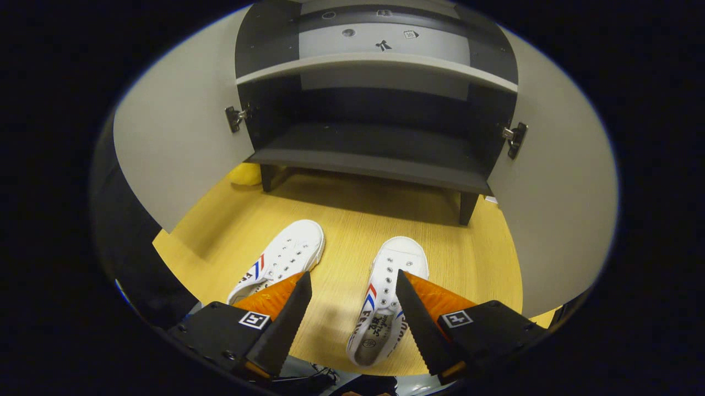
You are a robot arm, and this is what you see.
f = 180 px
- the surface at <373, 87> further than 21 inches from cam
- nope
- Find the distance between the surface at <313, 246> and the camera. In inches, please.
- 9.3 inches
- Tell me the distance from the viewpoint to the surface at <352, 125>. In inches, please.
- 16.4 inches
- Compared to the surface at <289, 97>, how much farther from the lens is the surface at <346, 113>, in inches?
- 2.6 inches
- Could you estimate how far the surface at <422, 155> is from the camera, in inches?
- 11.3 inches
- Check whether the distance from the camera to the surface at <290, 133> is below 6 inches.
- nope
